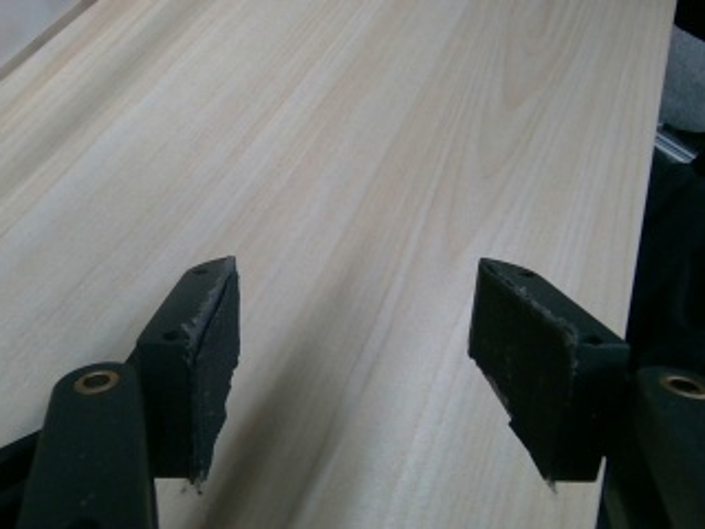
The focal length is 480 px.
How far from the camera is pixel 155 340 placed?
0.222 ft

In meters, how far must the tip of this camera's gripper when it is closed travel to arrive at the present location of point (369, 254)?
0.049

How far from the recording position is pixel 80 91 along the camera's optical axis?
5.91 inches

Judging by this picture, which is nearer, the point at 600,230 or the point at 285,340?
the point at 285,340

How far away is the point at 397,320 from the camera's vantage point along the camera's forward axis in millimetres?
155

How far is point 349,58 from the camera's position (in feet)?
0.634

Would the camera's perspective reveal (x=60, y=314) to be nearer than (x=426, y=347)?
Yes

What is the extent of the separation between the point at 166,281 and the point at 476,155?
128 millimetres

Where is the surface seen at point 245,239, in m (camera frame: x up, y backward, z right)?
(0.008, -0.149, -0.034)

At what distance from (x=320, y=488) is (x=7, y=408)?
8.2cm

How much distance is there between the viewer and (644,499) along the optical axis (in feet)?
0.213

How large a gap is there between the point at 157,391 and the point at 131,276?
76mm

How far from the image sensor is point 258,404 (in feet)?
0.431

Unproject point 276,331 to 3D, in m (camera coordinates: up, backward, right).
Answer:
(-0.020, -0.141, -0.023)

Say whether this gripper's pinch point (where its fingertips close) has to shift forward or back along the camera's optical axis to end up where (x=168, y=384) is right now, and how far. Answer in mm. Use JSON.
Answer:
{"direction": "back", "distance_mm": 46}

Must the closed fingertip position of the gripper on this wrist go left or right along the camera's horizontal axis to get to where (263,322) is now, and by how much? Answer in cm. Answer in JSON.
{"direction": "left", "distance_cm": 2.7}

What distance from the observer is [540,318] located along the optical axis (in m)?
0.080

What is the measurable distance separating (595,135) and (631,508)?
191 millimetres

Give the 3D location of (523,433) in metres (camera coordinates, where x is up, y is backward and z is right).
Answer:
(-0.029, -0.086, 0.030)

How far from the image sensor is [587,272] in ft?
0.615

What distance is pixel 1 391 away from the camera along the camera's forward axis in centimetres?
11.2

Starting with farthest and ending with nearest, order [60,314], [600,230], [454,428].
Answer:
[600,230] > [454,428] > [60,314]

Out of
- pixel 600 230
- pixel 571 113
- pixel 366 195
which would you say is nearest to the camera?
pixel 366 195

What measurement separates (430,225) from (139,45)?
0.122 metres

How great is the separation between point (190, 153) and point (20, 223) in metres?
0.054

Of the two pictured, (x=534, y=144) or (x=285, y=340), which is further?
(x=534, y=144)

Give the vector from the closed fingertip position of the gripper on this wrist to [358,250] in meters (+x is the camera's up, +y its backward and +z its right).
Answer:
(0.012, -0.046, 0.001)
